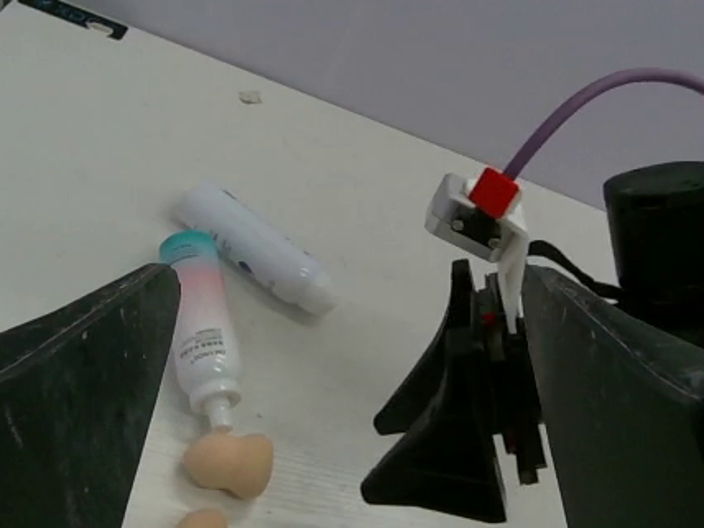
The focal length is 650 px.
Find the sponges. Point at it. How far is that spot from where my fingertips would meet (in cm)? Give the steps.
Where the fingertips would meet: at (347, 279), depth ≈ 14.9 cm
Sponges: at (227, 464), depth ≈ 40.2 cm
Ahead = object depth − fingertip depth = 40.2 − 14.9 = 25.3 cm
Right of the fingertips ≈ -8.4 cm
Down from the fingertips ≈ 14.4 cm
Distance = √(ahead² + right² + down²) = √(25.3² + (-8.4)² + 14.4²) = 30.3 cm
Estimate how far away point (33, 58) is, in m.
0.634
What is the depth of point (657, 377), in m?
0.082
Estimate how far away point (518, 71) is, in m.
0.769
